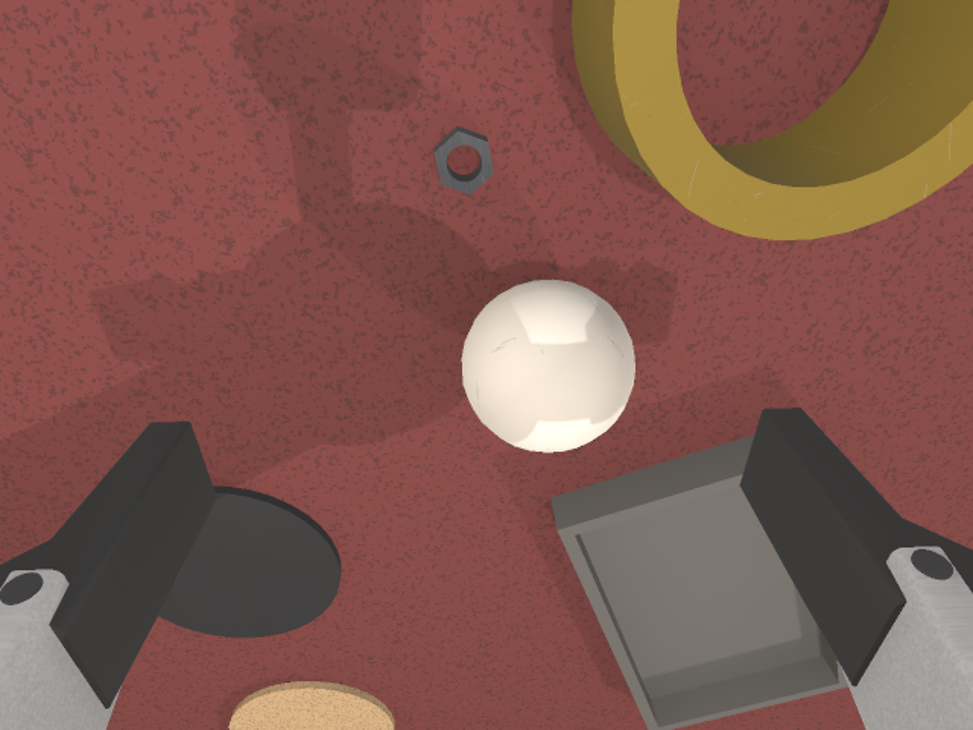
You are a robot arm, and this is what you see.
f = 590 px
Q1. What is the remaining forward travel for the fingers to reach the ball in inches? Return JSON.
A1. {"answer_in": 1.9}

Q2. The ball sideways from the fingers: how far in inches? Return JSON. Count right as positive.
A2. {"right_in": 0.8}

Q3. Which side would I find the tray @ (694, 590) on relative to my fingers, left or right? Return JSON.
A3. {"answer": "right"}

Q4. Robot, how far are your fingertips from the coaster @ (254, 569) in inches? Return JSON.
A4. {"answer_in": 7.8}

